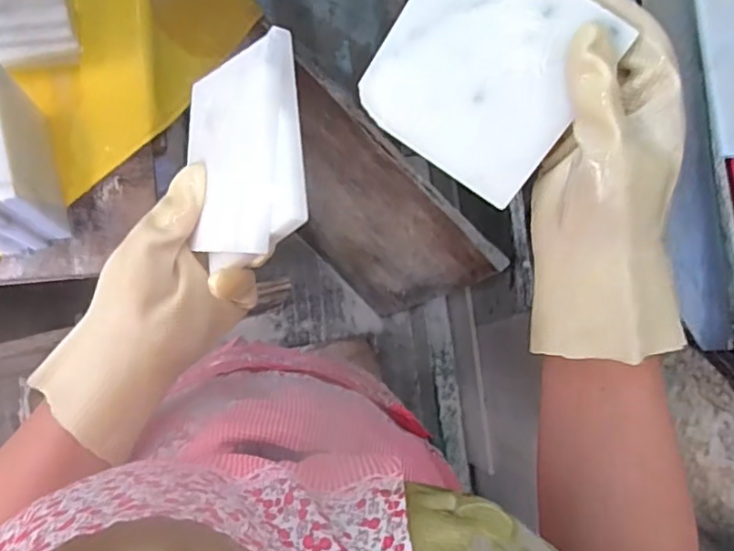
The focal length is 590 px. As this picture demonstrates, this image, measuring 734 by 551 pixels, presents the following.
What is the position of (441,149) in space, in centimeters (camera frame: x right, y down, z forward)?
(3.8, -6.6, 32.0)

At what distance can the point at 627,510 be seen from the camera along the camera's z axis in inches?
12.04

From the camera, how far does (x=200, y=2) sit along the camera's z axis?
64.3 cm

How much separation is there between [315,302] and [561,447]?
3.185ft

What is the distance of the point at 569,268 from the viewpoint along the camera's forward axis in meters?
0.298

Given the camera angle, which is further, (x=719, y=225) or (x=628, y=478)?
(x=719, y=225)

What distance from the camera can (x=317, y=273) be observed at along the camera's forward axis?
1262mm

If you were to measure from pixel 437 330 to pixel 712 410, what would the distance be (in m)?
0.472

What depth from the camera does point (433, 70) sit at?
1.019ft

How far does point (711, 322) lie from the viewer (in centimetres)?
57.2

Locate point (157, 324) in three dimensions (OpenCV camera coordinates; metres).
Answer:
(-0.118, 0.028, 0.323)

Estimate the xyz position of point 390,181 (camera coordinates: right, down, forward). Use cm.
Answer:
(2.7, -11.4, 74.8)

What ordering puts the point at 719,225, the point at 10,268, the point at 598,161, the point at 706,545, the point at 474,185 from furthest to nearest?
the point at 706,545 > the point at 719,225 > the point at 10,268 > the point at 474,185 > the point at 598,161

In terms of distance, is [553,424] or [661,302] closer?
[661,302]

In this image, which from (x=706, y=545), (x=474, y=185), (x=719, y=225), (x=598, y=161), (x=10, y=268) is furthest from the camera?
(x=706, y=545)

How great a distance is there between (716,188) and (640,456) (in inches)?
14.40

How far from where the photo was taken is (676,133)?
0.954 feet

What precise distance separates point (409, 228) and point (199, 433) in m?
0.512

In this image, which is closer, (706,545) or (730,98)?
(730,98)

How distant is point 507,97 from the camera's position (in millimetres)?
307

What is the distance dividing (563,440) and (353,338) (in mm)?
913

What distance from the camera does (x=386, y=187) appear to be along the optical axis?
2.523 ft

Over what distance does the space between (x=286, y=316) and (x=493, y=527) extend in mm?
1046
